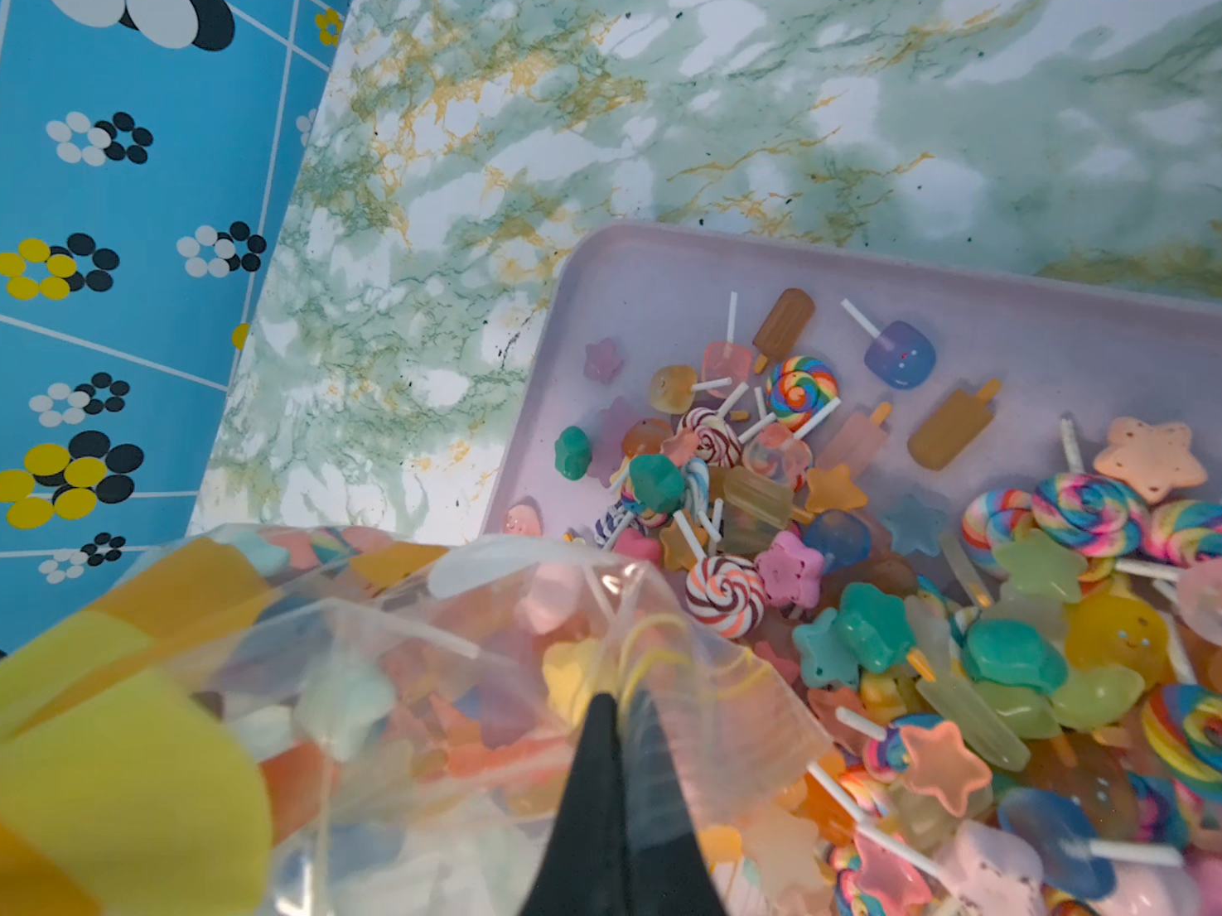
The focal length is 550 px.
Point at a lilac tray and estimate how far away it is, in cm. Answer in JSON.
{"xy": [1098, 354], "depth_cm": 17.7}
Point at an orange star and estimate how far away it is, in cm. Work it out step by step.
Location: (944, 773)
Edge pixels: (916, 792), (961, 736)
Size in the image = √((961 − 916)² + (792 − 736)²) = 72 px
True size ≈ 1.9 cm
Distance = focal length × true size / size in the image = 550 × 1.9 / 72 = 14.5 cm
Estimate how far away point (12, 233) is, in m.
0.422
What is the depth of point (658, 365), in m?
0.261
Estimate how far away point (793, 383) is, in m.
0.221
